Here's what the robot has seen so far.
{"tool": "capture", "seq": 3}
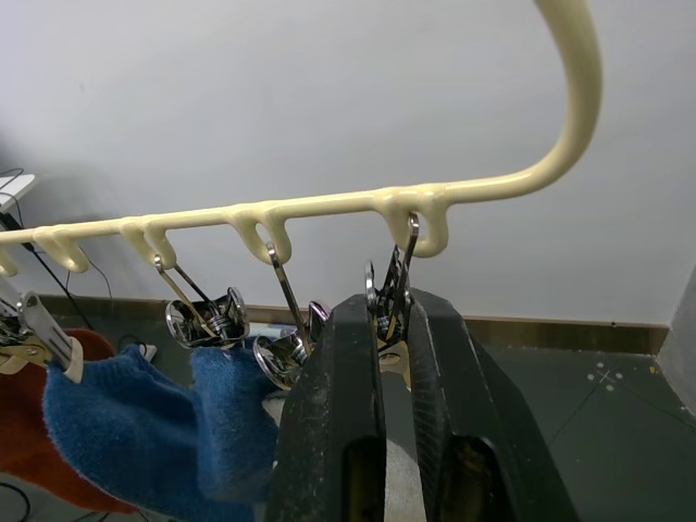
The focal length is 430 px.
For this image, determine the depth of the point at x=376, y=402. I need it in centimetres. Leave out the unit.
6.5

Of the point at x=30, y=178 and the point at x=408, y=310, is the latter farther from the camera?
no

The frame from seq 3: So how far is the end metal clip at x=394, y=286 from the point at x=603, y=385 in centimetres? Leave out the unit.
104.9

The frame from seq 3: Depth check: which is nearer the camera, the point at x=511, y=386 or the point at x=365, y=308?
point at x=511, y=386

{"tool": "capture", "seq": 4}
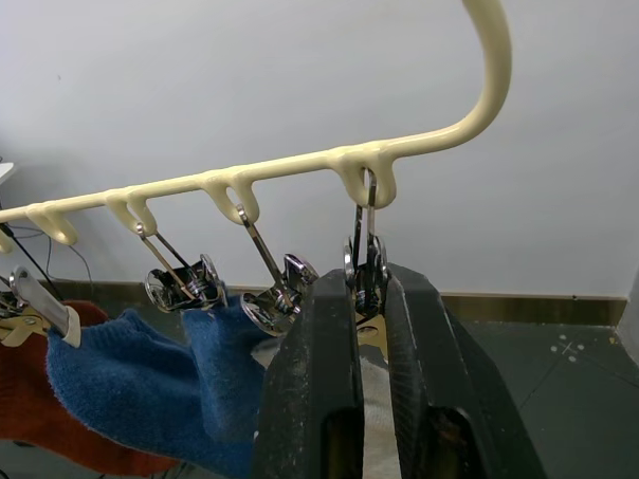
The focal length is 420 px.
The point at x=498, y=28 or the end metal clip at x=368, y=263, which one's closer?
point at x=498, y=28

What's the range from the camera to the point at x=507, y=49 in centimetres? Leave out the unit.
7.5

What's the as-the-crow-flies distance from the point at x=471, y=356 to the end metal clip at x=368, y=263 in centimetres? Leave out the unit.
4.0

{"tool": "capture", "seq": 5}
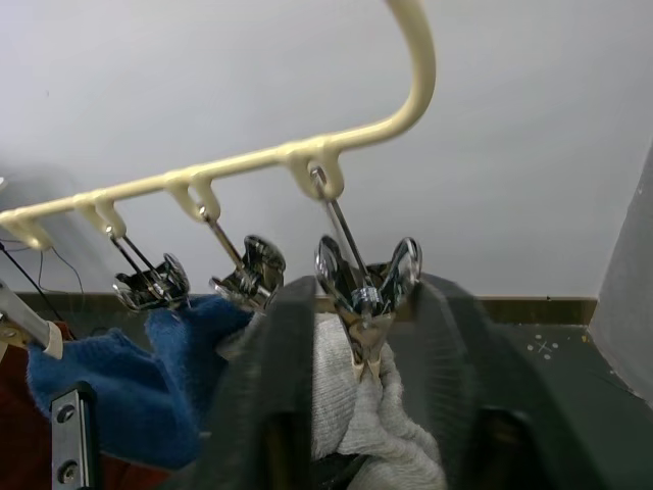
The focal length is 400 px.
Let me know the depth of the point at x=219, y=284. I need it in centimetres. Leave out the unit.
15.2

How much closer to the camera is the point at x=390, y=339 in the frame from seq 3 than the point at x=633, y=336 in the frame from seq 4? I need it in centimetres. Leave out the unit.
81.2

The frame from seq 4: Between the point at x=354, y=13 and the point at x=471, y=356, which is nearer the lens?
point at x=471, y=356

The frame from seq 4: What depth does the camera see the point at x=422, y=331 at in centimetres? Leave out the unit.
7.2

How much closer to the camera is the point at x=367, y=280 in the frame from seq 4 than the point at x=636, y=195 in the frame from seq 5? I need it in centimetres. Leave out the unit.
65.8

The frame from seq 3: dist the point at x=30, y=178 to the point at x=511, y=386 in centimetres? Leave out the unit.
112.7

